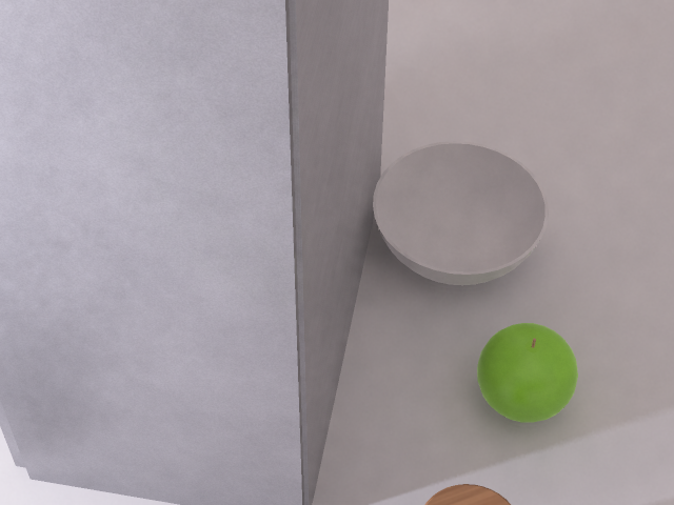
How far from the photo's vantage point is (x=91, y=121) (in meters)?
0.687

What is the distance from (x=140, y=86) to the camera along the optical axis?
0.659 metres

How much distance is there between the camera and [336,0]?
29.25 inches

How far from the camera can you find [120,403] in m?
0.919

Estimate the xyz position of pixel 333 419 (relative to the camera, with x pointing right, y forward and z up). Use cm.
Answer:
(-0.3, 108.0, -14.1)

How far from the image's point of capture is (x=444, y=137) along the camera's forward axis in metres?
1.285

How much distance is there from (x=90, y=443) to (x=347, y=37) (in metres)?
0.379

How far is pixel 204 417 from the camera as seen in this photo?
2.994 feet

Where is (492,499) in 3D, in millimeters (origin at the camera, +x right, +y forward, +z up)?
(109, 899, -174)

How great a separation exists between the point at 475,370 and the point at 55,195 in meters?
0.484

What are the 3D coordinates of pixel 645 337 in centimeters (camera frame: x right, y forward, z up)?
(27.3, 113.4, -7.5)

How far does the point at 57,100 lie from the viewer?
0.679 m

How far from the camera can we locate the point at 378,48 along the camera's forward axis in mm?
1029

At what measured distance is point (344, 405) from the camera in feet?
3.570

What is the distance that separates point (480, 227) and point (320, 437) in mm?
294
